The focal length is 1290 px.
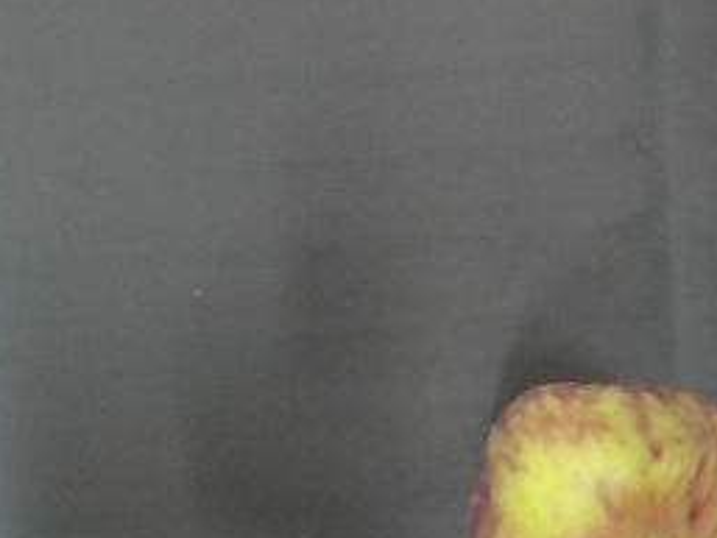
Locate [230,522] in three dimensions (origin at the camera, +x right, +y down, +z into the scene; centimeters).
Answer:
(-3.0, 5.9, 29.9)

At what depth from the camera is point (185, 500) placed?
297mm

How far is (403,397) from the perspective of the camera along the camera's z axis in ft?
0.98

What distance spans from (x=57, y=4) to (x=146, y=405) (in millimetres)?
93

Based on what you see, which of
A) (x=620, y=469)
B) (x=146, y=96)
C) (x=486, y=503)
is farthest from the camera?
(x=146, y=96)

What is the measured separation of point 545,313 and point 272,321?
6.3 centimetres

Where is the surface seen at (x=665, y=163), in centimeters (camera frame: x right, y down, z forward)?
(6.9, -2.4, 30.1)

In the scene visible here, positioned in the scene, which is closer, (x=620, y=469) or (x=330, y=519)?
(x=620, y=469)

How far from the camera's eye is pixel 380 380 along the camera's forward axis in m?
0.30

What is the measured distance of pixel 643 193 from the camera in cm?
30.1

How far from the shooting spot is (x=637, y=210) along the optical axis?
301mm

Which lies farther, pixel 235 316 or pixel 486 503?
pixel 235 316

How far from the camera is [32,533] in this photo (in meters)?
0.29

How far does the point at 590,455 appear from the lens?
0.778 feet

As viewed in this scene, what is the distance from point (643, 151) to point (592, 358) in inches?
1.91

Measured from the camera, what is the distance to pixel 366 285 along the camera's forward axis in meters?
0.30

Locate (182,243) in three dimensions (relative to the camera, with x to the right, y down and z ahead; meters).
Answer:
(-0.040, -0.006, 0.292)

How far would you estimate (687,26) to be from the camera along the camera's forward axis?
298mm

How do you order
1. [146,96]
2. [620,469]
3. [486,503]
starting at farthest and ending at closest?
[146,96], [486,503], [620,469]

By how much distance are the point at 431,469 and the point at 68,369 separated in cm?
8.7

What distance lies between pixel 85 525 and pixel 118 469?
0.60 inches

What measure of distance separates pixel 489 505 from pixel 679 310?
0.08 meters
